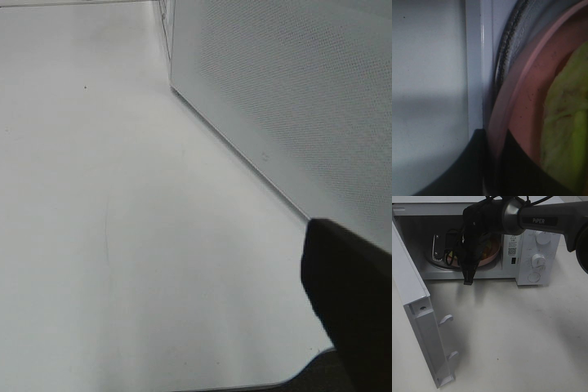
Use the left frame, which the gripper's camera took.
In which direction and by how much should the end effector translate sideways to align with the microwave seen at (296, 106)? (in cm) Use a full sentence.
The arm's lateral step to align the jaws with the microwave seen at (296, 106) is 13.5 centimetres to the right.
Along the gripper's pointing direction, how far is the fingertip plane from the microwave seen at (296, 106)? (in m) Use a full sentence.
Depth-wise, along the approach, the microwave seen at (296, 106) lies in front of the fingers by 0.250 metres.
